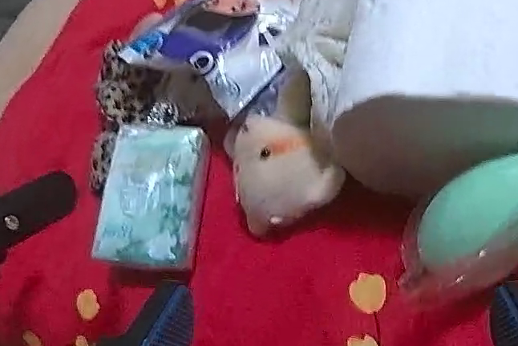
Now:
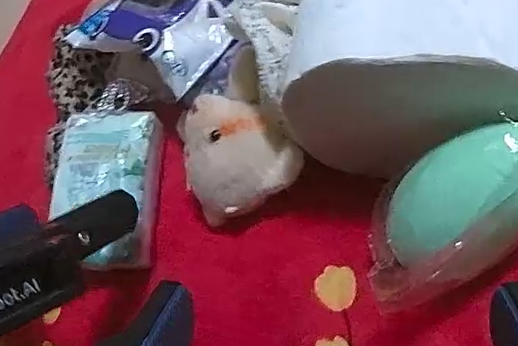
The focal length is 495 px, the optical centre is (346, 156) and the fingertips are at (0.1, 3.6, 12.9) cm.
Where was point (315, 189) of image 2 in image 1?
[355, 205]
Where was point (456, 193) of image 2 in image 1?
[479, 211]
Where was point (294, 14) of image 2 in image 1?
[343, 49]
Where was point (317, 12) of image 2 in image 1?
[366, 51]
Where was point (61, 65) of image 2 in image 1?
[109, 79]
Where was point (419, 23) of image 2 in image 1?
[454, 65]
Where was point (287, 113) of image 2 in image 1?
[336, 138]
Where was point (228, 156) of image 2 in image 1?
[275, 173]
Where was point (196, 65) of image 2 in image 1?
[247, 88]
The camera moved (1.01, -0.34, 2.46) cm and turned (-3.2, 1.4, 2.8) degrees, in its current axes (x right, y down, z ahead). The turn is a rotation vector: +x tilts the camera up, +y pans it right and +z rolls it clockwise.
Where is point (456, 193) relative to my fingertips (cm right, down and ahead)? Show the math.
In image 1: (479, 211)
Lens distortion: small
With the camera's turn undone = (479, 211) rotated by (3.2, -1.4, -2.8) degrees = (467, 177)
Shift in y = 177 - 193 = -16 px
Pixels from centre = 177 - 156 = 21 px
Depth = (focal length · move down - pixels from centre · move ahead) / shift = (495 · (-0.34) - 21 · 2.46) / (-16) = (-168.3 - 51.66) / (-16) = -219.96 / (-16) = 13.7 cm
Right of the camera = (x - centre x) · depth / focal length = (456 - 346) · 13.7 / 495 = 3.0 cm
Down from the camera = (y - centre y) · depth / focal length = (193 - 156) · 13.7 / 495 = 1.0 cm
From the fingertips = (right, down, depth) - fingertips = (3.0, 1.0, 13.7) - (0.1, 3.6, 12.9) = (2.9, -2.6, 0.8) cm
Would the fingertips close on that exact spot? no
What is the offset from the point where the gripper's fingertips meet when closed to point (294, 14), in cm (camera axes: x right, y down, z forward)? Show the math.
In image 1: (343, 49)
Lens distortion: small
With the camera's turn undone = (343, 49) rotated by (3.2, -1.4, -2.8) degrees = (325, 20)
Shift in x = 325 - 294 = 31 px
Pixels from centre = 325 - 346 = -21 px
Depth = (focal length · move right - pixels from centre · move ahead) / shift = (495 · 1.01 - (-21) · 2.46) / 31 = (499.95 - (-51.66)) / 31 = 551.61 / 31 = 17.8 cm
Right of the camera ≈ -1.9 cm
Down from the camera ≈ -5.3 cm
From the fingertips = (right, down, depth) - fingertips = (-1.9, -5.3, 17.8) - (0.1, 3.6, 12.9) = (-2.0, -8.9, 4.9) cm
Would the fingertips close on that exact spot? no
